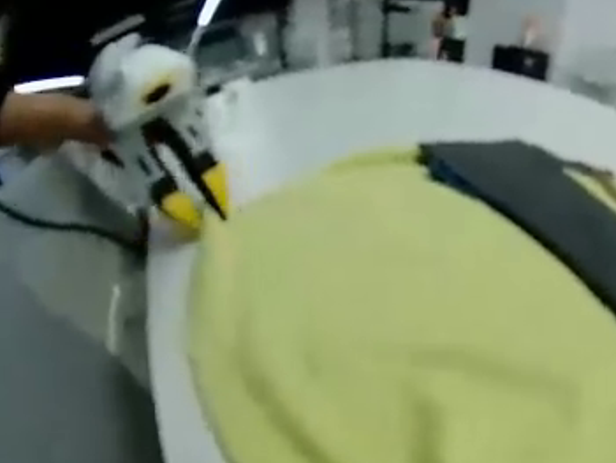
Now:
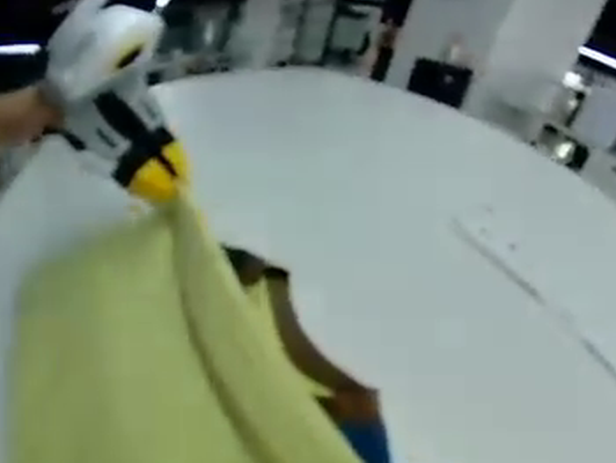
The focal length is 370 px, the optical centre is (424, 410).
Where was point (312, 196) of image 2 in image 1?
[539, 143]
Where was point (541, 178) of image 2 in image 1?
out of view
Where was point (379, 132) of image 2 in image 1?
[535, 106]
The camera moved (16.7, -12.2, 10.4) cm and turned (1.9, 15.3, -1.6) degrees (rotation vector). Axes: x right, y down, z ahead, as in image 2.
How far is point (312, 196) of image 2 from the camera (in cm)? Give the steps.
Match in image 1: (539, 143)
Lens distortion: too large to triangulate
Depth ≈ 31.2 cm
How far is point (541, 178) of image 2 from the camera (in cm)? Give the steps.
Match in image 1: out of view, so can't triangulate
Depth ≈ 57.4 cm
